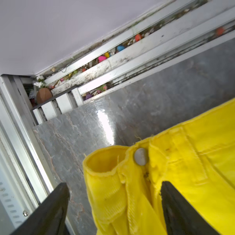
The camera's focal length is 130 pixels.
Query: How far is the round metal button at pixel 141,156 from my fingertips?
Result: 4.9 cm
